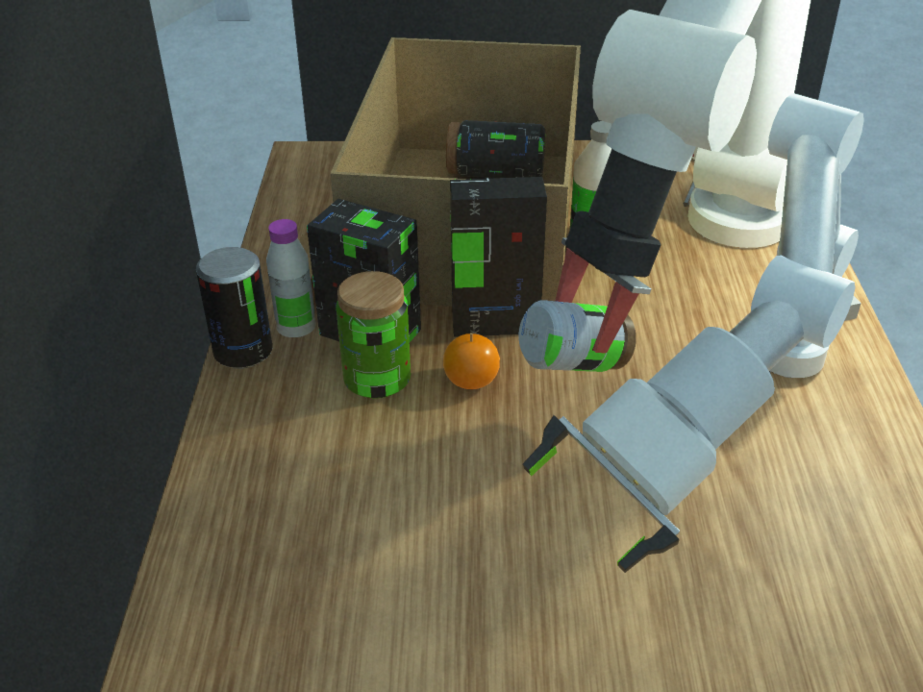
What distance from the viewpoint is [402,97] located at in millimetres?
1476

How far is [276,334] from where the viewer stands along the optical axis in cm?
118.6

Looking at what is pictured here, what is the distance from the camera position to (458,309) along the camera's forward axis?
115.6 cm

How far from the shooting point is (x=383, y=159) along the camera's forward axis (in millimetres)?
1406

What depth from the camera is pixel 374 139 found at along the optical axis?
133.8 centimetres

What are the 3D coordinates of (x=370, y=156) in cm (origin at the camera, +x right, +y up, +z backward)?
(-11.6, 24.3, -132.1)

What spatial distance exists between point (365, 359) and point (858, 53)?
334.3cm

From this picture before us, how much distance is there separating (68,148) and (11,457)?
35.7 cm

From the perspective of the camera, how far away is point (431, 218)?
115.3cm

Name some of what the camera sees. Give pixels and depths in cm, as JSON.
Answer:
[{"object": "bottle", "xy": [289, 281], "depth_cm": 113.3}]

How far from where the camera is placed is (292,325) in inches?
46.10

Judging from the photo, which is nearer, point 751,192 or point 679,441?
point 679,441

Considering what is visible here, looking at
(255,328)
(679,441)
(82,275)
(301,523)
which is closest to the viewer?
(679,441)

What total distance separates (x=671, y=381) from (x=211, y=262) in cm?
53.1

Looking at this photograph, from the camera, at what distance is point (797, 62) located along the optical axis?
119.3 cm

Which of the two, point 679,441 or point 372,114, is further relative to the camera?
point 372,114

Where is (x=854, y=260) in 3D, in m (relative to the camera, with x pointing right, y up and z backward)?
(1.046, 0.227, -2.754)

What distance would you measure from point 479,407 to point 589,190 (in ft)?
1.06
